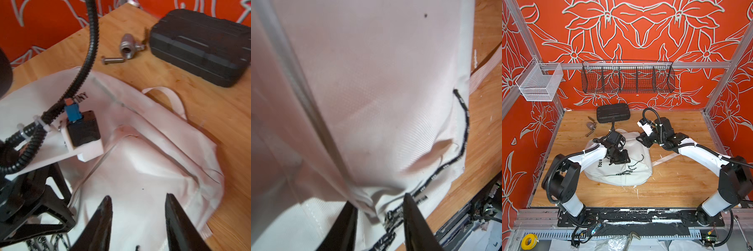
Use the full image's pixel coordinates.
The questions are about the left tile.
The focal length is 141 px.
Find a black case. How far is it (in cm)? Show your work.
Pixel: (203, 47)
Endpoints: (158, 21), (250, 64)
Span in pixels = √((250 − 158)² + (64 − 21)²) = 102 px
True span ≈ 24.3 cm
Depth = focal length × true span ÷ span in pixels = 141 × 24.3 ÷ 102 = 33.6 cm
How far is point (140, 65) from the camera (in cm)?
41.2
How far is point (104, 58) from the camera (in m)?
0.427
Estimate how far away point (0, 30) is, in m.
0.441
